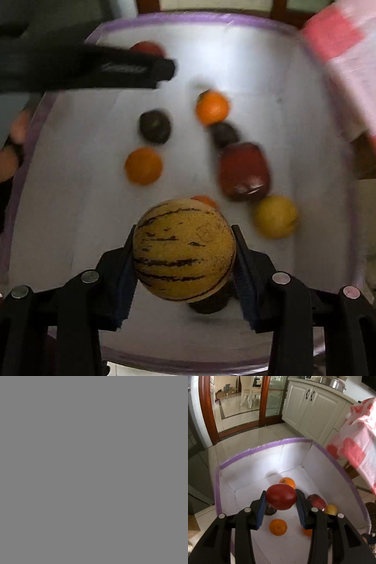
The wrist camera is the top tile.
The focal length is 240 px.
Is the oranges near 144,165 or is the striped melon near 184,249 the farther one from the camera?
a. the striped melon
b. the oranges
b

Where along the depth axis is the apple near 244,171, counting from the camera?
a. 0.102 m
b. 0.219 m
b

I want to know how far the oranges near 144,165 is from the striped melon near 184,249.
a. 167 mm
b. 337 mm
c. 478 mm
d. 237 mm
a

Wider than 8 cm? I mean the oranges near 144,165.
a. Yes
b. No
b

